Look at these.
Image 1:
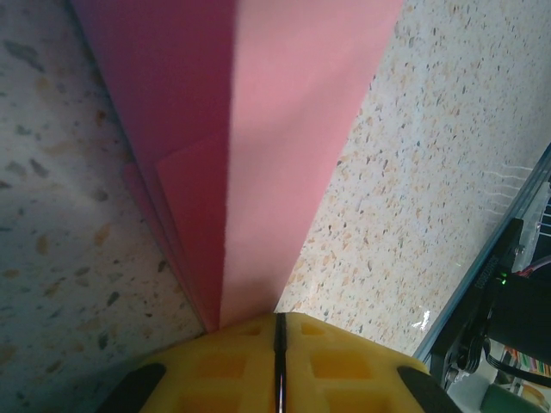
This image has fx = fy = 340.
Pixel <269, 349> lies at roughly 7 cm from the camera.
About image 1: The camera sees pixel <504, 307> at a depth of 28 cm.
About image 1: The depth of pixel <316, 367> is 7 cm.
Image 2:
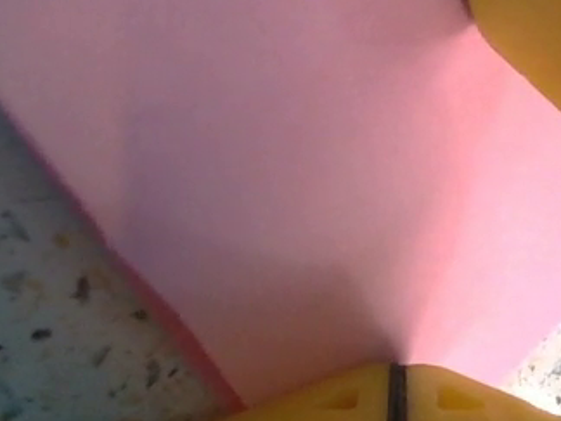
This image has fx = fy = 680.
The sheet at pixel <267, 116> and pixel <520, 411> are 4 cm apart.
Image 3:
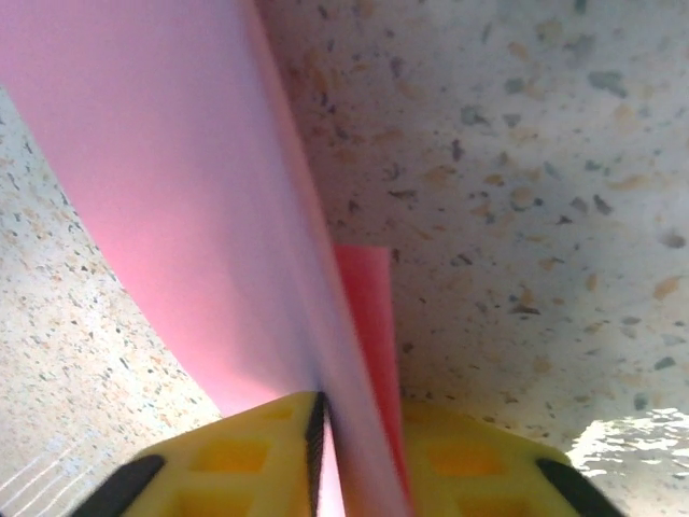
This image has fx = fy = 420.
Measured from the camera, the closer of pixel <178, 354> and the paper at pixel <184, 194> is the paper at pixel <184, 194>.
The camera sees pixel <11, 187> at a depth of 12 cm.
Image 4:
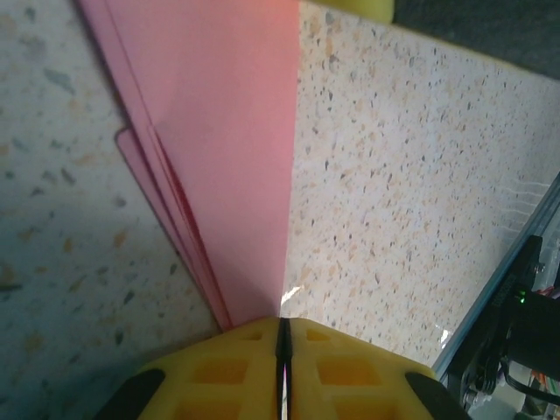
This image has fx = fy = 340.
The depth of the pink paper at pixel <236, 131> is 7 cm.
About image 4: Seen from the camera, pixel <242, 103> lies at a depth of 7 cm.
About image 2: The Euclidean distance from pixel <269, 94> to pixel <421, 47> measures 2 cm.
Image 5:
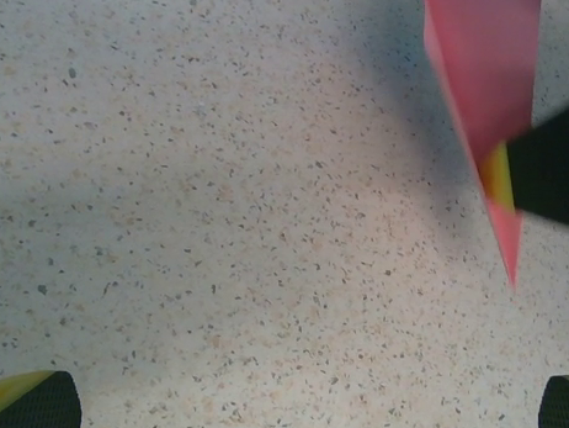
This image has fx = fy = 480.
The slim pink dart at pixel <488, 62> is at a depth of 26 cm.
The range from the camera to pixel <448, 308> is 29 cm.
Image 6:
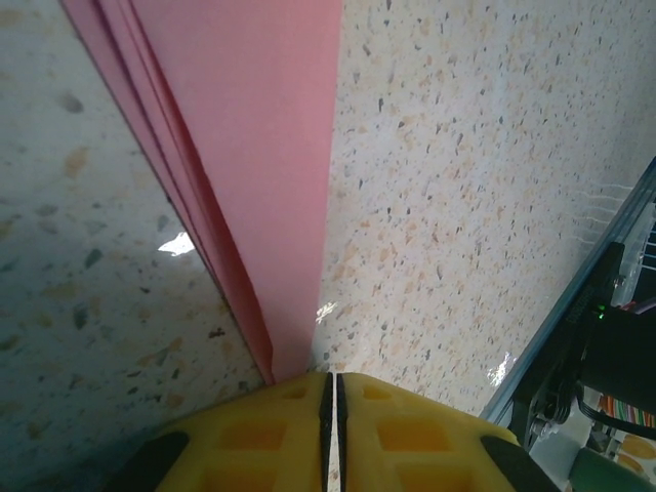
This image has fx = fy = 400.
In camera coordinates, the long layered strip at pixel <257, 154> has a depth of 7 cm.
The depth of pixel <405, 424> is 7 cm.
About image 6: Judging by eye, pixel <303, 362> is 9 cm from the camera.
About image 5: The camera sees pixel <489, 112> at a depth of 26 cm.
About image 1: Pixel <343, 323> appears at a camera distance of 13 cm.
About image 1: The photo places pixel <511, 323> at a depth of 27 cm.
